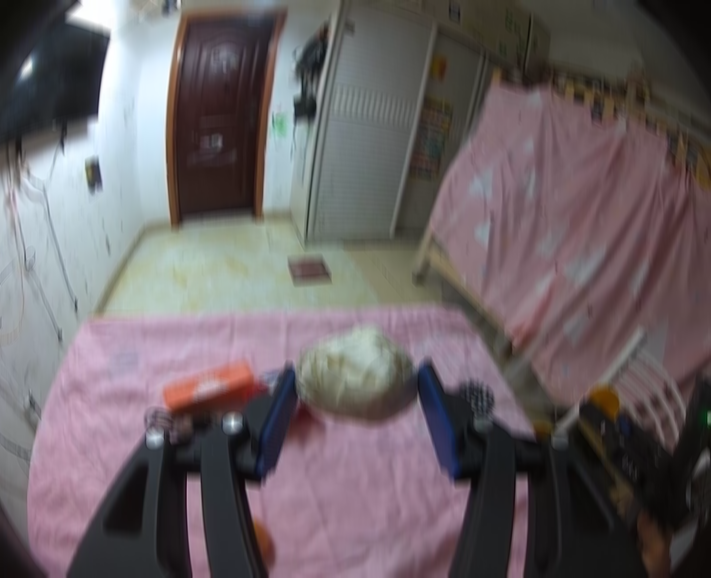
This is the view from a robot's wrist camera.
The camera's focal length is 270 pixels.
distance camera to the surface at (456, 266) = 155.3 cm
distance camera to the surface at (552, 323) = 99.1 cm
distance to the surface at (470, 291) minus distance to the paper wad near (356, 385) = 137.2 cm
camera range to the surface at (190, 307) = 135.9 cm
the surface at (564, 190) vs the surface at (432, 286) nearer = the surface at (564, 190)
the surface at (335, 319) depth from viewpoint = 34.0 cm
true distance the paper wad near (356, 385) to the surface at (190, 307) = 158.7 cm
